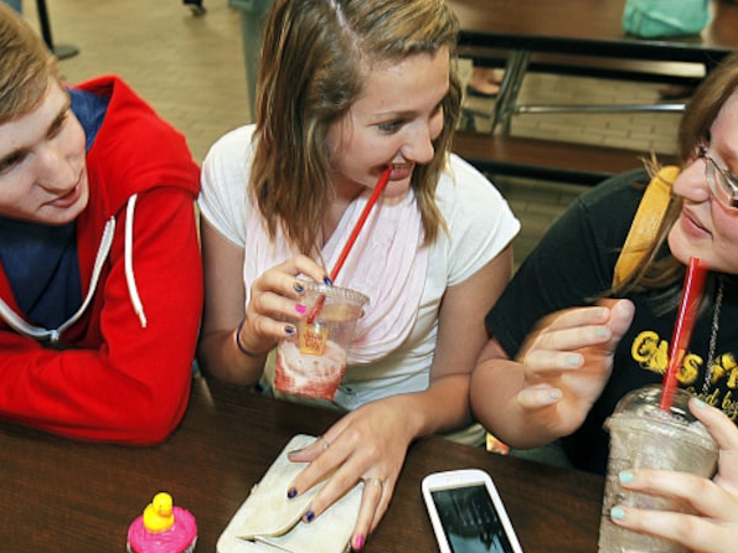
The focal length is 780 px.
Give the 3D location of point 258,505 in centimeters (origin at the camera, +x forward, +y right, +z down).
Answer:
(92, -13, 27)

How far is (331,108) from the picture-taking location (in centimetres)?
112

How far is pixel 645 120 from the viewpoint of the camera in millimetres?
4411

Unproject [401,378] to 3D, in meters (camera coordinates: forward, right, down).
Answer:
(1.46, 0.06, 0.19)

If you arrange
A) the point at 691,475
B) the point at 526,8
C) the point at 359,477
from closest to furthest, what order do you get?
the point at 691,475 < the point at 359,477 < the point at 526,8

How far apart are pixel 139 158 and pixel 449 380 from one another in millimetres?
610

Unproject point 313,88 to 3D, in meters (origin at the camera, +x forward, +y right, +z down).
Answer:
(1.12, -0.08, -0.27)

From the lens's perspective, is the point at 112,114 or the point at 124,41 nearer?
the point at 112,114

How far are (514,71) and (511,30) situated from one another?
0.46 m

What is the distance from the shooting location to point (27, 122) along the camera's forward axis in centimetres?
106

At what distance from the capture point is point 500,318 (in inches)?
48.6

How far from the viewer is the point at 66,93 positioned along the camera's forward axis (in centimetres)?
117

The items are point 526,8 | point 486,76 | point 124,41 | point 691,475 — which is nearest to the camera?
point 691,475

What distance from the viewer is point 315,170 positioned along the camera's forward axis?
1.19 metres

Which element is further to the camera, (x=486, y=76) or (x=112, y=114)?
(x=486, y=76)

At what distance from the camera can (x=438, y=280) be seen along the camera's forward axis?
130 cm

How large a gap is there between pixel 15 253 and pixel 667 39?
2281 millimetres

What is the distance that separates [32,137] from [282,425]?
52 centimetres

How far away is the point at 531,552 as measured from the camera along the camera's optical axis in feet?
2.95

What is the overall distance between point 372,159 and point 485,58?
2590mm

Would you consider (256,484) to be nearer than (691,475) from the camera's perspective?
No

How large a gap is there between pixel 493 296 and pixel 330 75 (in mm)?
465

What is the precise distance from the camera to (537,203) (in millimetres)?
3551
